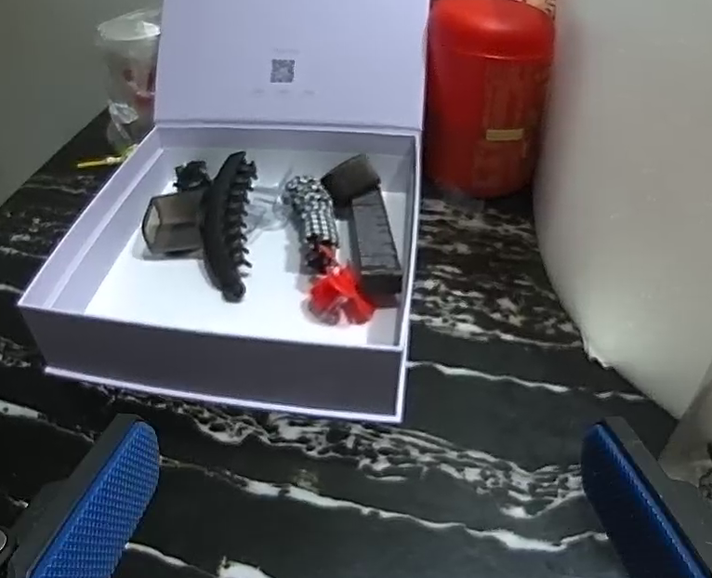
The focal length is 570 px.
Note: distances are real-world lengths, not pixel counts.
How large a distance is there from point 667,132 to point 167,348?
0.931 feet

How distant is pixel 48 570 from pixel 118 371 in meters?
0.263

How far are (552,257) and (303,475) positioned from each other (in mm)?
228

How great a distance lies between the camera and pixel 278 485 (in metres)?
0.281

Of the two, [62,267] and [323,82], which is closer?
[62,267]

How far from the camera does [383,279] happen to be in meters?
0.350

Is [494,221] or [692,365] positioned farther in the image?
[494,221]

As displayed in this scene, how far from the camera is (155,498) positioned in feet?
0.889

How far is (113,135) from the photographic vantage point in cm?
51.0

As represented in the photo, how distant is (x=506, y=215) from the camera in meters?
0.452

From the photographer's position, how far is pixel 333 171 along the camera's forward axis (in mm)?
423

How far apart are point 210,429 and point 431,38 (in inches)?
12.65

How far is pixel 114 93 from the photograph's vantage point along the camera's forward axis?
477 millimetres

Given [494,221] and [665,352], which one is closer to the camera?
[665,352]

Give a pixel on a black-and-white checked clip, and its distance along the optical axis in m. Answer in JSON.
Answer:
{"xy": [313, 214], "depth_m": 0.387}

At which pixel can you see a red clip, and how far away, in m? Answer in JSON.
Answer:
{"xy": [336, 294], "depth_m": 0.354}

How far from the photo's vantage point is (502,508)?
0.880 ft

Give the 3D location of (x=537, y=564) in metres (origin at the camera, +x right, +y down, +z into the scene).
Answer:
(0.086, 0.134, 0.244)

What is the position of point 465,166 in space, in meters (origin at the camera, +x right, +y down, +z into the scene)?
(0.087, -0.097, 0.445)

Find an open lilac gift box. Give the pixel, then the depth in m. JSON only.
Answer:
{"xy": [216, 372], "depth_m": 0.301}
